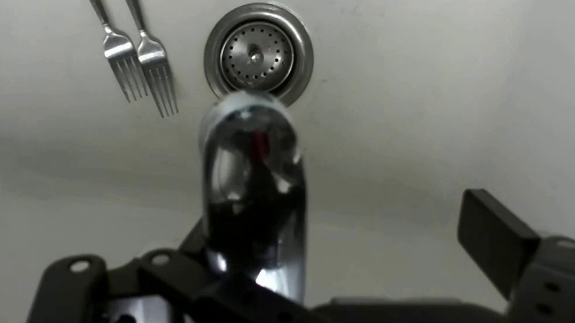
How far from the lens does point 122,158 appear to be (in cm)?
43.7

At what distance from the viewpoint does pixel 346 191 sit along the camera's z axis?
506 mm

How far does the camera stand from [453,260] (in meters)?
0.505

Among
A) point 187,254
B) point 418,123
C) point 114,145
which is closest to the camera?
point 187,254

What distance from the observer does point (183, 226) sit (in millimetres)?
426

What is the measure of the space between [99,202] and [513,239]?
386mm

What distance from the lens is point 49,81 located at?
1.328 ft

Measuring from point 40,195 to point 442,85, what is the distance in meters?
0.433

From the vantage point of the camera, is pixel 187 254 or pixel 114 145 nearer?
pixel 187 254

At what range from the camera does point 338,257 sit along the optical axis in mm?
502

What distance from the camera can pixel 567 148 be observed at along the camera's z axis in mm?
416

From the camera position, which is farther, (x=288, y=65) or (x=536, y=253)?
(x=288, y=65)

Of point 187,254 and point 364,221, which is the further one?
point 364,221

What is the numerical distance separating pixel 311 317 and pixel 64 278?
0.060 meters

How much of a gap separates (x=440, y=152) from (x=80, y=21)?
1.317ft

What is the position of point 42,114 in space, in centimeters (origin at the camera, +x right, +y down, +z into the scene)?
(-24.0, -4.6, 41.0)

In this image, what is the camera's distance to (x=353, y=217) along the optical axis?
1.672ft

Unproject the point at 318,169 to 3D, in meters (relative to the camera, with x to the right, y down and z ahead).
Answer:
(0.035, 0.010, 0.496)

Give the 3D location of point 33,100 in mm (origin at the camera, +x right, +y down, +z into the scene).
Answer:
(-247, -60, 405)

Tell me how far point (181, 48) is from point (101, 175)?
153mm

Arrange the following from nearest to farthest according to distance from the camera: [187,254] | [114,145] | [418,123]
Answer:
[187,254]
[114,145]
[418,123]

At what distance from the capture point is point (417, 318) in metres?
0.093
